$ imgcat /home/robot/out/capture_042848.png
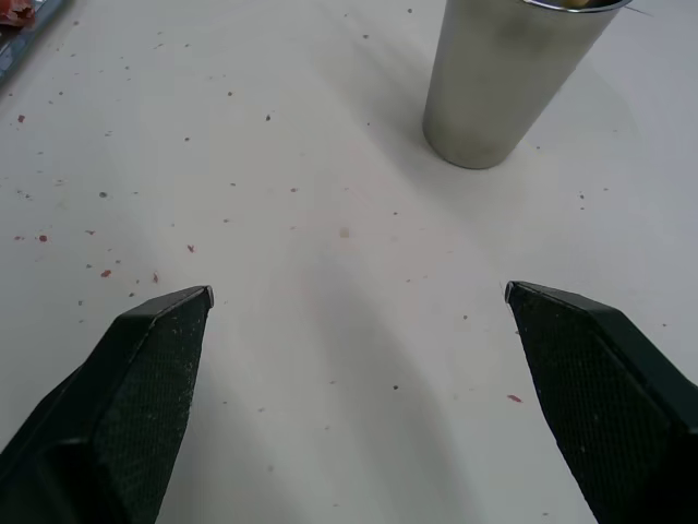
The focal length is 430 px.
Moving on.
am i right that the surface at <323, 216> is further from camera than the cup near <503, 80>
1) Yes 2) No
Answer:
1
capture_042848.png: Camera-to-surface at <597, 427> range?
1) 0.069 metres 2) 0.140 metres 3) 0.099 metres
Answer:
1
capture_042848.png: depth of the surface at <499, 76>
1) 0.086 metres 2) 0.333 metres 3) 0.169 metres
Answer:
3
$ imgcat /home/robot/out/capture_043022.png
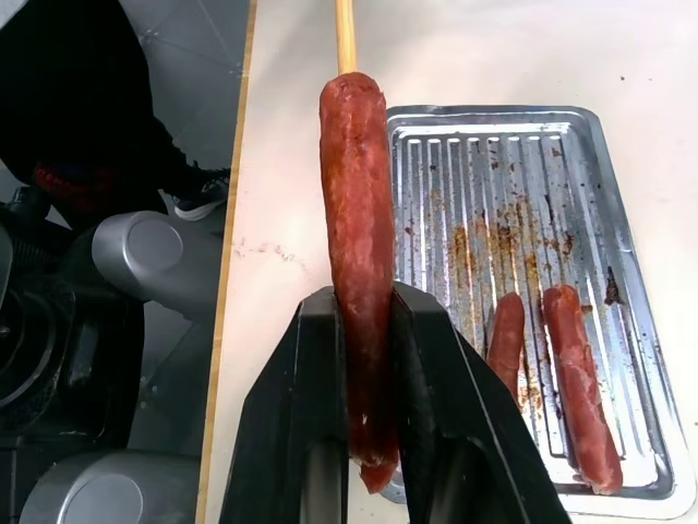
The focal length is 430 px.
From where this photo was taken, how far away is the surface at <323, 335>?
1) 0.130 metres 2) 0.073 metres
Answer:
2
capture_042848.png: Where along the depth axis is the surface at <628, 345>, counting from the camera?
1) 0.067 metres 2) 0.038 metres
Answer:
1
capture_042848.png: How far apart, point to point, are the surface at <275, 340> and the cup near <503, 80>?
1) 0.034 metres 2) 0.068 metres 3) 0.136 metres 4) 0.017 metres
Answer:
3
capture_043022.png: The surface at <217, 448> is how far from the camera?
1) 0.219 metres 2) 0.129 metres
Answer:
1
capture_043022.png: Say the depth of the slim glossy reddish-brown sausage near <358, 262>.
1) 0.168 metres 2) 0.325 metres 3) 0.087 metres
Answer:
3
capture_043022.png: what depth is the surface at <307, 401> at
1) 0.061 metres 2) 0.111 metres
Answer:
1
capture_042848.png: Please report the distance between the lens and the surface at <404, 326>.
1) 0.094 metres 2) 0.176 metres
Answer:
2
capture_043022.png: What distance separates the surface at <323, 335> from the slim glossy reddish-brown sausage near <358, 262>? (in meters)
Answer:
0.020 metres
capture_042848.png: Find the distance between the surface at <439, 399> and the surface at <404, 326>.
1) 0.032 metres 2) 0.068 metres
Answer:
1
